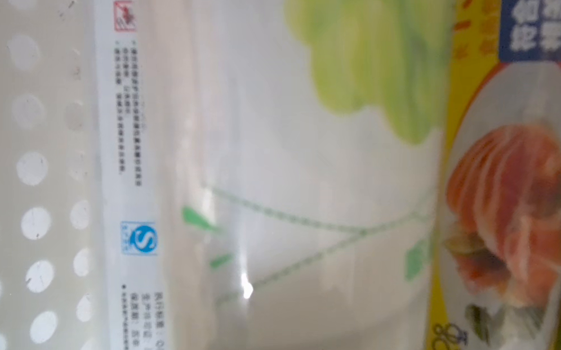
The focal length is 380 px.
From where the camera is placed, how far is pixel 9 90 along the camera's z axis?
0.344 ft

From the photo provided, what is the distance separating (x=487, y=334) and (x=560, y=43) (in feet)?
0.205

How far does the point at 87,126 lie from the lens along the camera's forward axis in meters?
0.118

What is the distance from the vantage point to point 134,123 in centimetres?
11.8

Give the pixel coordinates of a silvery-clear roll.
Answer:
(298, 228)

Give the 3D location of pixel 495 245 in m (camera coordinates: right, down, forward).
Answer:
(0.050, 0.016, 0.086)

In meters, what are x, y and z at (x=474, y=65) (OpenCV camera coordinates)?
(0.043, -0.022, 0.085)

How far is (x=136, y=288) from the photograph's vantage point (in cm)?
11.8

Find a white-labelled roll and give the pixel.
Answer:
(133, 171)

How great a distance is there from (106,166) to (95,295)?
0.042 m

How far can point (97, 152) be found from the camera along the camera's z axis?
120 millimetres

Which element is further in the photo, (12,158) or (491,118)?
(12,158)

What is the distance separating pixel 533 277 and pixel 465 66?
48 mm

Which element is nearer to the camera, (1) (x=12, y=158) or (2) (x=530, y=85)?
(2) (x=530, y=85)

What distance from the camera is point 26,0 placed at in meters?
0.110

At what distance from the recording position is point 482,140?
8.6 cm

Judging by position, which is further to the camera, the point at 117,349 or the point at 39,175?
the point at 117,349

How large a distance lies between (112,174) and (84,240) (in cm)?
2.5

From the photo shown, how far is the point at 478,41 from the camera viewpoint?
85 millimetres
